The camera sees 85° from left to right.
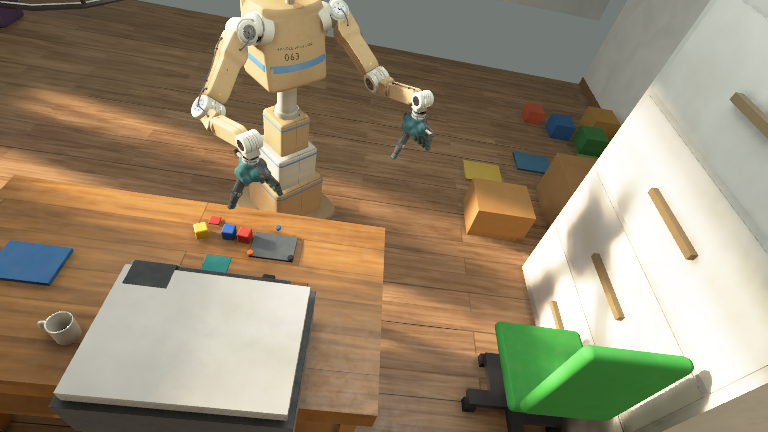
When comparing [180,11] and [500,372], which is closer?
[500,372]

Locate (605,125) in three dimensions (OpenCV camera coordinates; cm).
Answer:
(218.5, -89.3, 417.1)

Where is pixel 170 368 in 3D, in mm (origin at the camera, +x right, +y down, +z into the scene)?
(-578, 413, 1144)

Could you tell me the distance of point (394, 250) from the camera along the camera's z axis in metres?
2.868

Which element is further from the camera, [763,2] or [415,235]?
[415,235]

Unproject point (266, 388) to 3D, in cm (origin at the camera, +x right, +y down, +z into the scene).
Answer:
(-32.1, 47.1, 115.3)

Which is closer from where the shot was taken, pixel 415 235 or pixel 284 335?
pixel 284 335

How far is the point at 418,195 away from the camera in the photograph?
129.14 inches

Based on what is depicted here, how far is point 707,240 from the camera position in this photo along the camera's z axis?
151.9cm

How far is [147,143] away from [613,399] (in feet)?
10.763

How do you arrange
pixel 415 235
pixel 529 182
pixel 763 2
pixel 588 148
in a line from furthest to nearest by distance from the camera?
pixel 588 148
pixel 529 182
pixel 415 235
pixel 763 2

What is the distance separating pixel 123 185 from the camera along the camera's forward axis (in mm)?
2831

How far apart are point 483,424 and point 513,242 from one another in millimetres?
1356

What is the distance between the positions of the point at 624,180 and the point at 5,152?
379.1 centimetres

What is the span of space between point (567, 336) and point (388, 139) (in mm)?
2228

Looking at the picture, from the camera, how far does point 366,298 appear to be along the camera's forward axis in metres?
1.691

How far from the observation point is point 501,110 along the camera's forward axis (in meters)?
4.377

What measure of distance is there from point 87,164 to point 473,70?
12.729ft

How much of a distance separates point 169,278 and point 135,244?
47.3cm

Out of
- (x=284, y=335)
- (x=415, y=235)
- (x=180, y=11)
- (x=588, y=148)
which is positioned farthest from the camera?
(x=180, y=11)

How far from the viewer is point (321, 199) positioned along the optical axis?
279.3 cm

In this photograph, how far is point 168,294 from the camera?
1286 mm

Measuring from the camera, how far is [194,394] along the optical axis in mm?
1111
